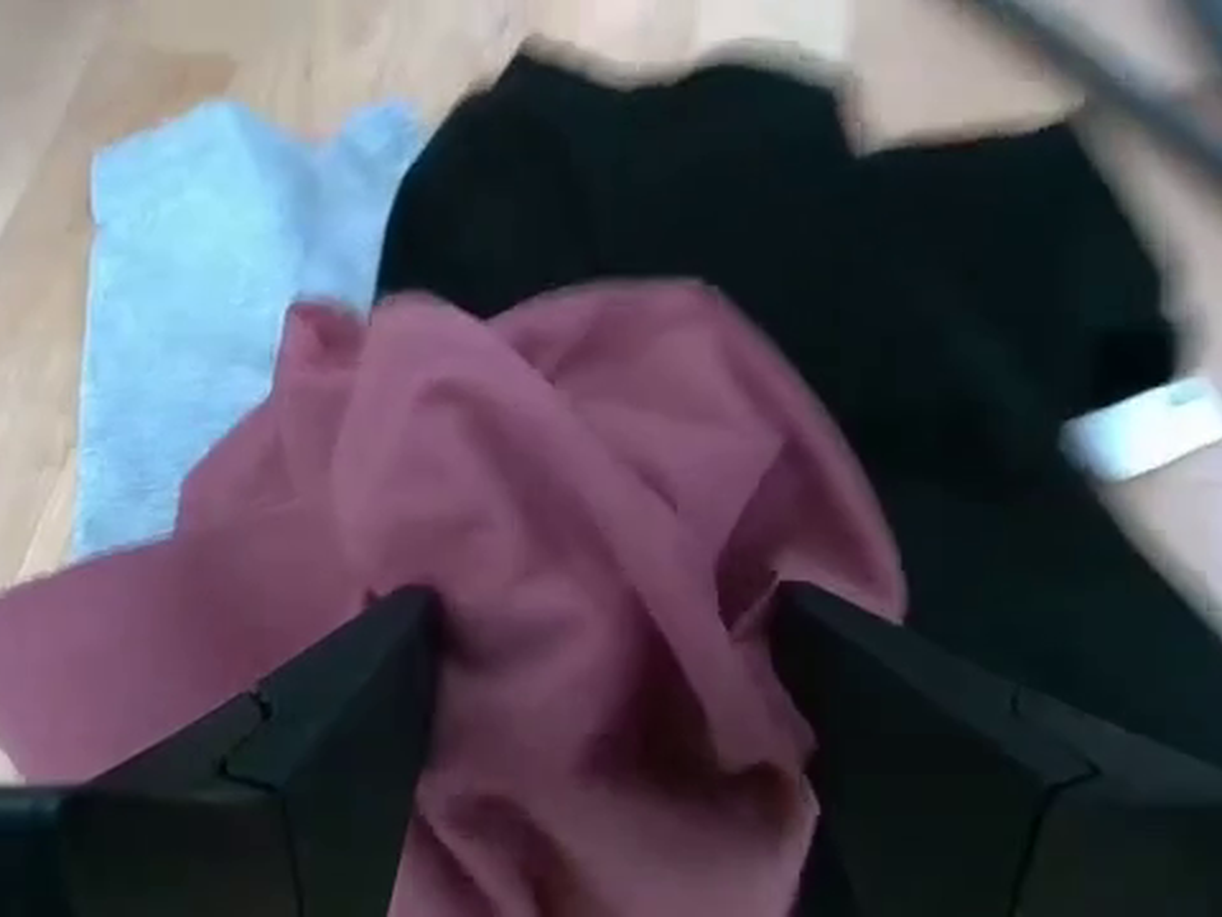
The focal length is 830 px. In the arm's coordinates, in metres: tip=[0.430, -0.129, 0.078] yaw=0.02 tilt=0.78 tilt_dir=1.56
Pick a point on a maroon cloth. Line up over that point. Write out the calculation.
Maroon cloth: at (568, 459)
Where the gripper would land: (596, 610)
Gap right in the picture ≈ -0.005 m
Gap up in the picture ≈ 0.015 m
Picture right, in the arm's axes = (cos(yaw), sin(yaw)) = (cos(0.02), sin(0.02)) = (1.000, 0.020)
Picture up, in the arm's axes = (-sin(yaw), cos(yaw)) = (-0.020, 1.000)
Move = gap right * picture right + gap up * picture up = -0.005 * (1.000, 0.020) + 0.015 * (-0.020, 1.000) = (-0.005, 0.015) m
Goal = tip + move = (0.430, -0.129) + (-0.005, 0.015) = (0.425, -0.114) m
Length of the move = sqrt((-0.005)^2 + 0.015^2) = 0.016 m
Already lined up (within 0.02 m)? 0.016 < 0.02, so yes
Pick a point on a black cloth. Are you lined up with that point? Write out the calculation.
Black cloth: at (940, 271)
Where the gripper would land: (596, 610)
Gap right in the picture ≈ 0.072 m
Gap up in the picture ≈ 0.074 m
Picture right, in the arm's axes = (cos(yaw), sin(yaw)) = (cos(0.02), sin(0.02)) = (1.000, 0.020)
Picture up, in the arm's axes = (-sin(yaw), cos(yaw)) = (-0.020, 1.000)
Move = gap right * picture right + gap up * picture up = 0.072 * (1.000, 0.020) + 0.074 * (-0.020, 1.000) = (0.071, 0.075) m
Goal = tip + move = (0.430, -0.129) + (0.071, 0.075) = (0.501, -0.054) m
Length of the move = sqrt(0.071^2 + 0.075^2) = 0.103 m
Lined up (within 0.02 m)? 0.103 >= 0.02, so no
